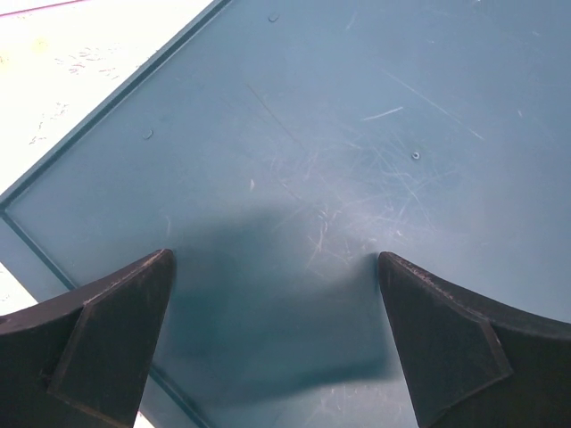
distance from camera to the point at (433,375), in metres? About 0.099 metres from the camera.
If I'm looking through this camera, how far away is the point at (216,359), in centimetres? Estimated at 14.9 centimetres.
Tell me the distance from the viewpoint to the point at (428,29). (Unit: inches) It's about 6.4 inches away.
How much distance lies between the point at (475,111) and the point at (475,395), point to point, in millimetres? Approximately 130 millimetres.
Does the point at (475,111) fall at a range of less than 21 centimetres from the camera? Yes.
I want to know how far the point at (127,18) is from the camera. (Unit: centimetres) About 32.7 centimetres.
